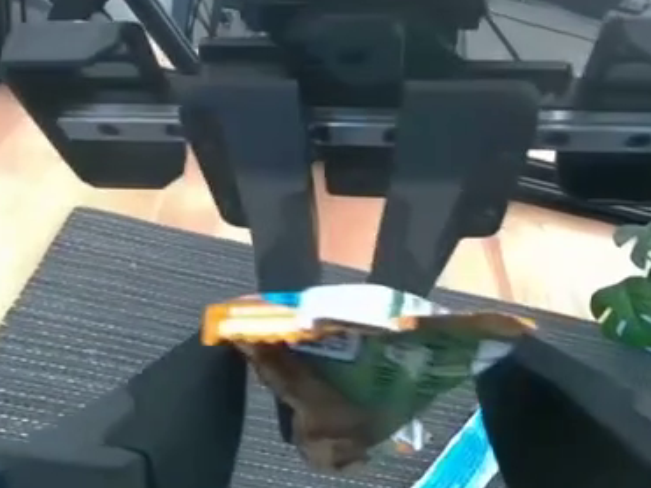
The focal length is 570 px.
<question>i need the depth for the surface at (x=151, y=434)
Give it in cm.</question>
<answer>About 6.2 cm.</answer>
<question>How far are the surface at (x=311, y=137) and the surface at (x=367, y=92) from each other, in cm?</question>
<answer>About 1.9 cm.</answer>
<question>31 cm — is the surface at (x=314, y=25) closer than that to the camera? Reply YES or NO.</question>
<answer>YES.</answer>
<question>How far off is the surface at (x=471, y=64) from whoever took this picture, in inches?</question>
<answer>About 6.0 in.</answer>
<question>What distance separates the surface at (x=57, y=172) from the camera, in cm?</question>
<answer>About 45.2 cm.</answer>
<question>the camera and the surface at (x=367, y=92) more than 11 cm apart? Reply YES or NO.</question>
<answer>YES.</answer>
